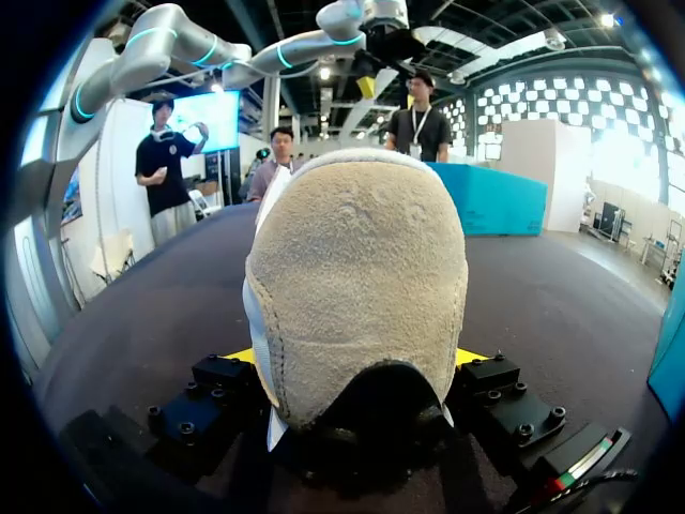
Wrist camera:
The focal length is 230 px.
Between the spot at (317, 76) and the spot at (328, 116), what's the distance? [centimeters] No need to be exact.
I get 143 centimeters.

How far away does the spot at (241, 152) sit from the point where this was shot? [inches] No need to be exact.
About 162 inches.

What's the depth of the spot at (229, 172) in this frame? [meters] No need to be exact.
Roughly 3.76 meters from the viewpoint.

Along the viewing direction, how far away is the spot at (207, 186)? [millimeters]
About 3224 millimeters from the camera.

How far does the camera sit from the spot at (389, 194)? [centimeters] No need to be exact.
I'd say 5 centimeters.

